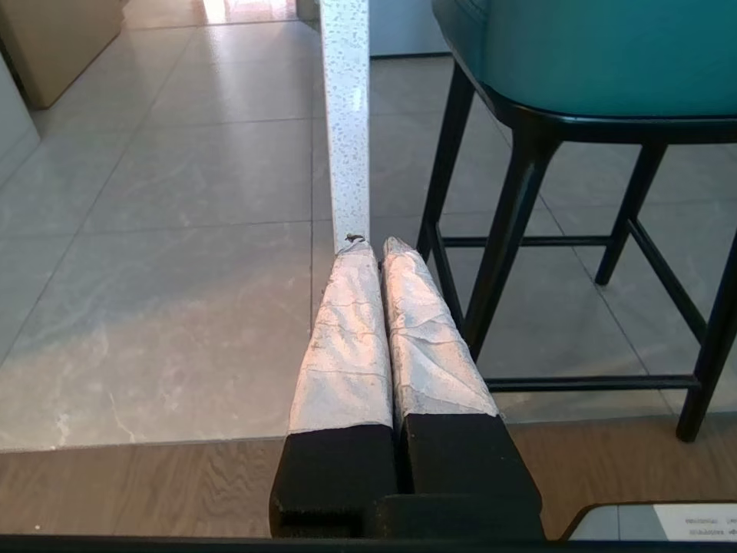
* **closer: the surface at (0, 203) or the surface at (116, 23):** the surface at (0, 203)
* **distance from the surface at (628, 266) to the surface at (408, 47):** 1.43 meters
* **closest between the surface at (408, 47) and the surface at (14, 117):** the surface at (14, 117)
